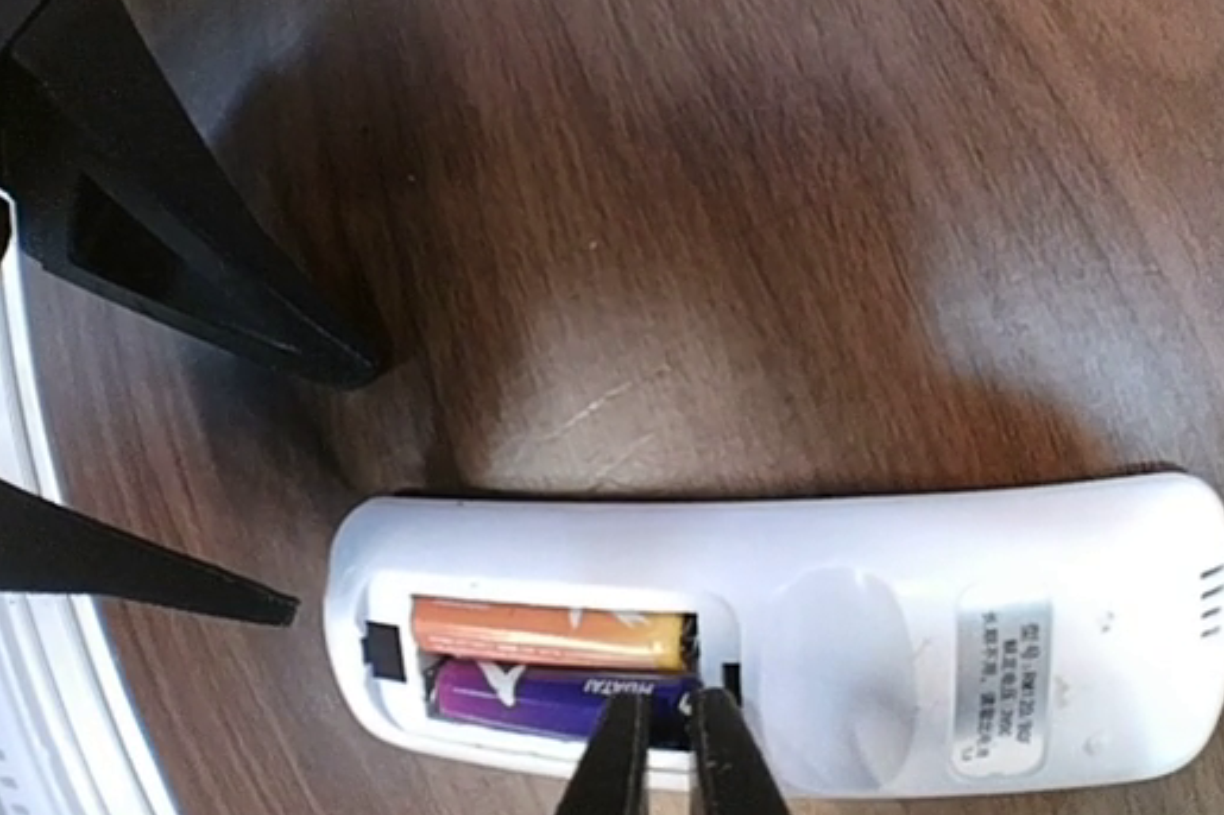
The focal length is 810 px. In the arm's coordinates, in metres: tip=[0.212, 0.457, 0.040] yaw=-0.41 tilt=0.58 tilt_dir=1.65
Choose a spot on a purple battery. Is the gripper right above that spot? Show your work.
Purple battery: at (514, 697)
Spot straight below the gripper: (683, 706)
Offset right in the picture: about -0.026 m
Offset up in the picture: about -0.003 m
Picture right, in the arm's axes = (cos(yaw), sin(yaw)) = (cos(-0.41), sin(-0.41)) = (0.917, -0.399)
Picture up, in the arm's axes = (-sin(yaw), cos(yaw)) = (0.399, 0.917)
Move = offset right * picture right + offset up * picture up = -0.026 * (0.917, -0.399) + (-0.003) * (0.399, 0.917) = (-0.025, 0.008) m
Goal = tip + move = (0.212, 0.457) + (-0.025, 0.008) = (0.187, 0.465) m
Distance to move = sqrt((-0.025)^2 + 0.008^2) = 0.026 m
Lined up (within 0.02 m)? 0.026 >= 0.02, so no
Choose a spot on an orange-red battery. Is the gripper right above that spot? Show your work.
Orange-red battery: at (514, 633)
Spot straight below the gripper: (683, 706)
Offset right in the picture: about -0.025 m
Offset up in the picture: about 0.008 m
Picture right, in the arm's axes = (cos(yaw), sin(yaw)) = (cos(-0.41), sin(-0.41)) = (0.917, -0.399)
Picture up, in the arm's axes = (-sin(yaw), cos(yaw)) = (0.399, 0.917)
Move = offset right * picture right + offset up * picture up = -0.025 * (0.917, -0.399) + 0.008 * (0.399, 0.917) = (-0.020, 0.017) m
Goal = tip + move = (0.212, 0.457) + (-0.020, 0.017) = (0.192, 0.474) m
Distance to move = sqrt((-0.020)^2 + 0.017^2) = 0.026 m
Lined up (within 0.02 m)? 0.026 >= 0.02, so no
